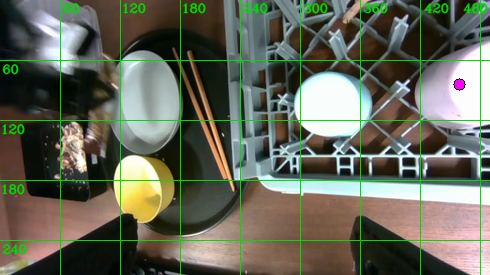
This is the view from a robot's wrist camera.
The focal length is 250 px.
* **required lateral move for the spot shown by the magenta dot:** right
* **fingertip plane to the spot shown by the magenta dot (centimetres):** 10.8
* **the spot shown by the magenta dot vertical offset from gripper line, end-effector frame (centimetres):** up 3.2
